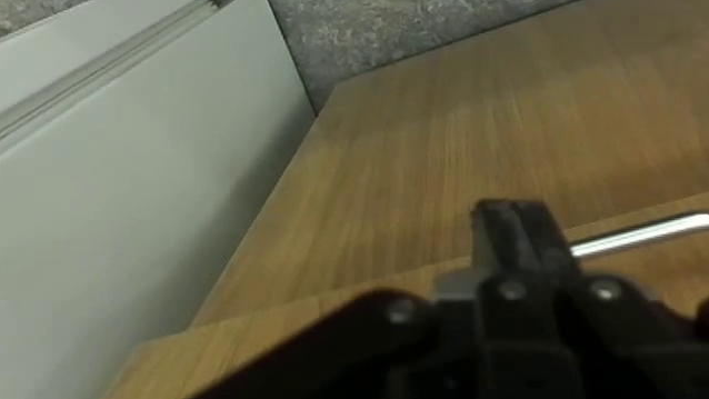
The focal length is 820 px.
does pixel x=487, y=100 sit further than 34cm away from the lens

Yes

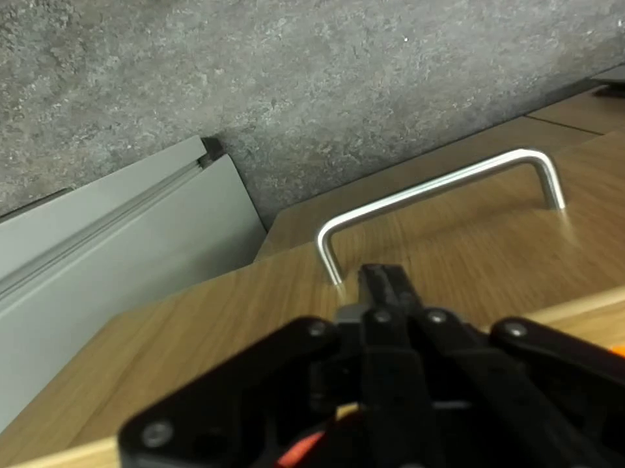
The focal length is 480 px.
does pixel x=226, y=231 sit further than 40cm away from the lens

Yes

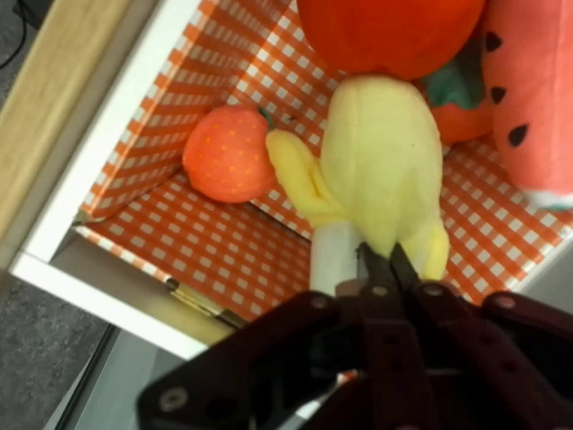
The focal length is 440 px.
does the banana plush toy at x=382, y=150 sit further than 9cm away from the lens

Yes

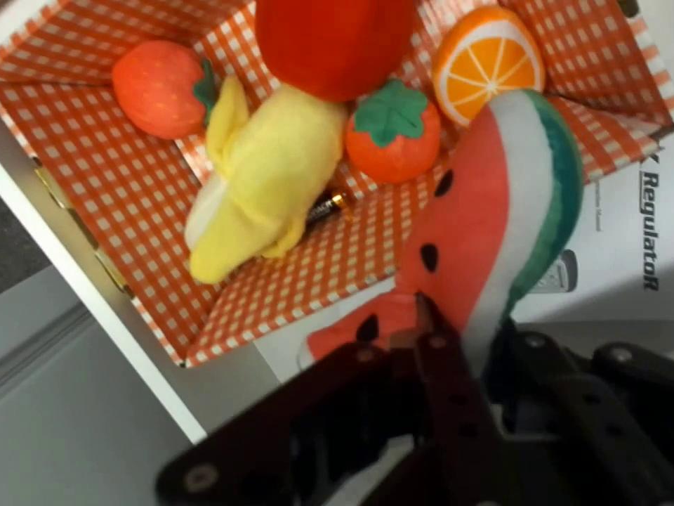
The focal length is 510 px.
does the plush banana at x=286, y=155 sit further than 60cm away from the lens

No

